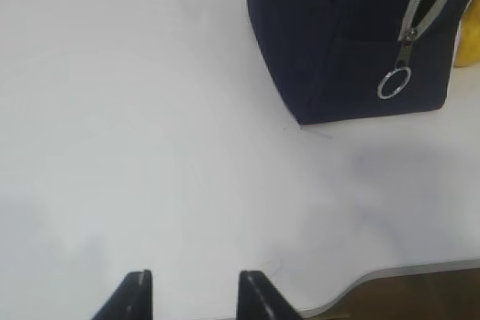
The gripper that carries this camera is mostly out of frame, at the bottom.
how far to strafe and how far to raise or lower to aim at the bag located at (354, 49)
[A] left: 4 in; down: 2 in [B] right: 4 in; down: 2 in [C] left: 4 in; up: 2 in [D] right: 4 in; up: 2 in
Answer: D
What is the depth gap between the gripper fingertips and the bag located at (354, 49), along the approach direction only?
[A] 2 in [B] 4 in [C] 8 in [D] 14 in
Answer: C
